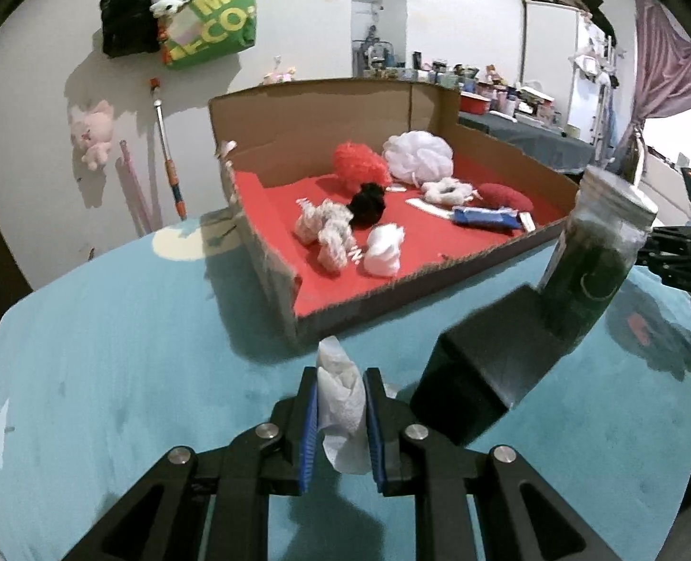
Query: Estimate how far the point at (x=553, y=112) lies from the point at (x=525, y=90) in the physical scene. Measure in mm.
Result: 433
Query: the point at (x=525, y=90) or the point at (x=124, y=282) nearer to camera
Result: point at (x=124, y=282)
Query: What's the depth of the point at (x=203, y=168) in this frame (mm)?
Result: 1033
